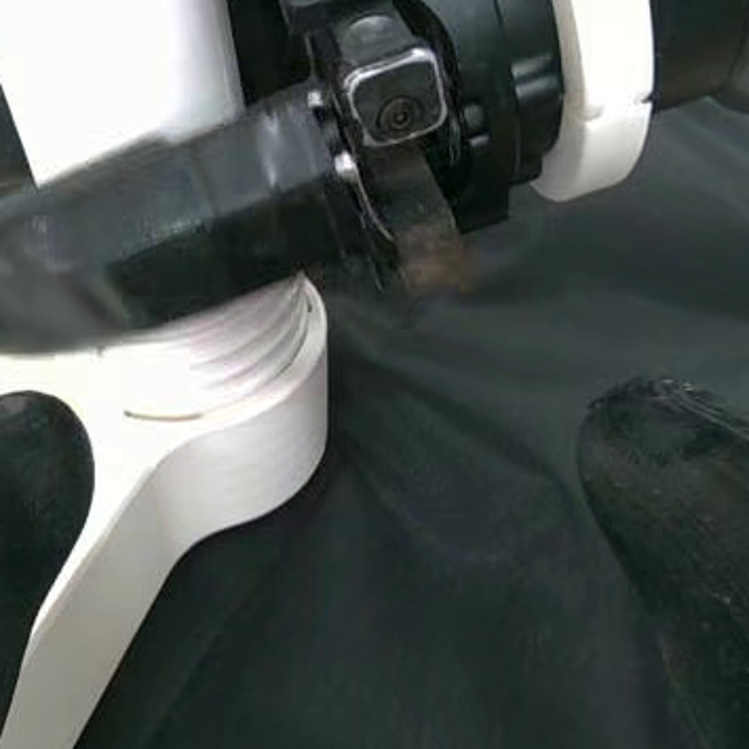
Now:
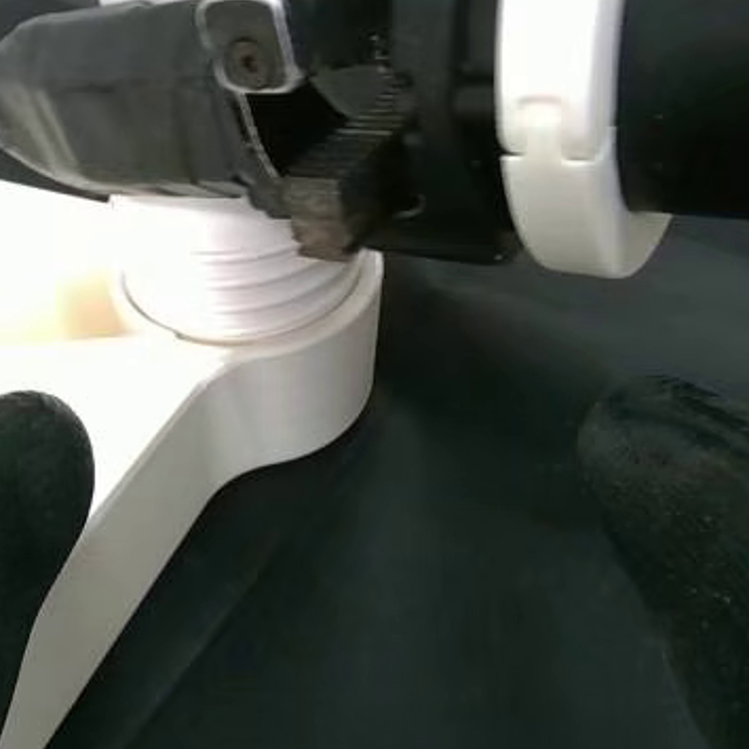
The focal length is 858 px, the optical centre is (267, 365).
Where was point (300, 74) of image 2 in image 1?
moved
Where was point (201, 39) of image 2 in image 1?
moved
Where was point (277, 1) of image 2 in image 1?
moved
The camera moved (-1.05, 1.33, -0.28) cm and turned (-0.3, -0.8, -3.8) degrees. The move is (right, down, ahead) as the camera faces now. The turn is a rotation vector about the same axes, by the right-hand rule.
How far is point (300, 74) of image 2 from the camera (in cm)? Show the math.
In image 1: it moved, so can't triangulate
Depth by eye ≈ 8.2 cm
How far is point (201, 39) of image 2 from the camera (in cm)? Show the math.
In image 1: it moved, so can't triangulate
Depth by eye ≈ 8.9 cm
